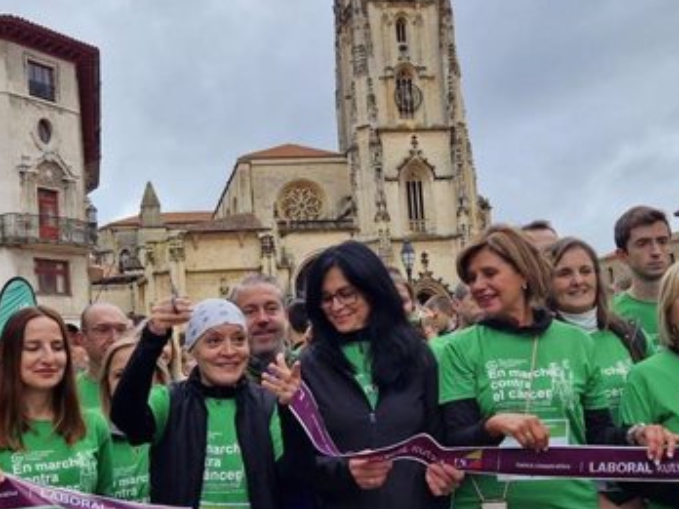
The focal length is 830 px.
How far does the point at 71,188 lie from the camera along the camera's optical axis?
3867cm

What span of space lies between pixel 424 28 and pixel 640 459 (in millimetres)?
71056

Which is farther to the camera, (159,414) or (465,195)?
(465,195)

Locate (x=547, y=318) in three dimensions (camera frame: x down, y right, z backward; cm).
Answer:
(31, 98, -393)

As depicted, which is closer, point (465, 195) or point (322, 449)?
point (322, 449)

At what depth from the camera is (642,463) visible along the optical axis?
348cm

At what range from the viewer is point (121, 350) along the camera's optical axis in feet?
15.5

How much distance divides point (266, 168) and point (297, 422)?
227 feet

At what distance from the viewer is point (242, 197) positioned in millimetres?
73372

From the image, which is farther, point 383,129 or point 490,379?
point 383,129

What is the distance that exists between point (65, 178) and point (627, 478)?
37.9 metres

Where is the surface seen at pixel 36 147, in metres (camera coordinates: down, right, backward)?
(-4.89, -13.88, -37.57)

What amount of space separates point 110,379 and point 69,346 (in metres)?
1.17

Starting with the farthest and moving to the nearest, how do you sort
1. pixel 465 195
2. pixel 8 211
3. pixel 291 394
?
1. pixel 465 195
2. pixel 8 211
3. pixel 291 394

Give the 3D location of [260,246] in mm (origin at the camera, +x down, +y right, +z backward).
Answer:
(-567, -6037, -62694)

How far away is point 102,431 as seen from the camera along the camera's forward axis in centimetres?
376

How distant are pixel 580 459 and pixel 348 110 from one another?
6968 centimetres

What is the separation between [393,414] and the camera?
11.6ft

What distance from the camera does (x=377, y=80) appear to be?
68665 millimetres

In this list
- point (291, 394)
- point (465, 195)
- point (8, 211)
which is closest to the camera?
point (291, 394)

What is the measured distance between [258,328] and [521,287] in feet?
5.33

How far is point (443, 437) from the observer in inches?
143

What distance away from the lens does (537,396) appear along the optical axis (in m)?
3.76
